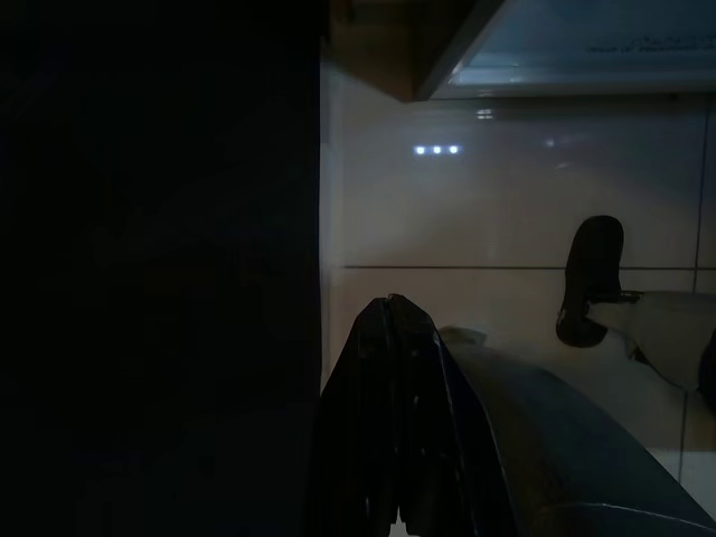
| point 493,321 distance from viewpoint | 65.4 centimetres |
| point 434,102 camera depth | 63.7 centimetres |
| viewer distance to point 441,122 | 64.2 centimetres |
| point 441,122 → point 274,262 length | 30.3 centimetres |
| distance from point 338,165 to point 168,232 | 24.8 centimetres |
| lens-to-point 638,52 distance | 54.3 centimetres |
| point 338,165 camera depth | 63.1 centimetres |
